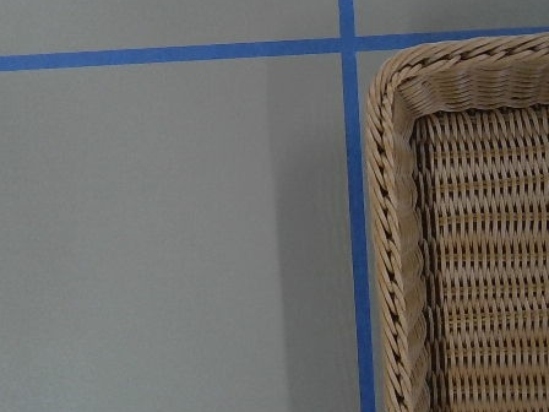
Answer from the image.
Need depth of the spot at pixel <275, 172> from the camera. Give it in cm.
38
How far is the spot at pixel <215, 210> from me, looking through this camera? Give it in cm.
38
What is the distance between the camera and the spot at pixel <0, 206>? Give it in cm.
39
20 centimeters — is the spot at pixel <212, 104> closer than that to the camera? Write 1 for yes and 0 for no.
0
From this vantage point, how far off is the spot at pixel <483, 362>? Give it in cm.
37
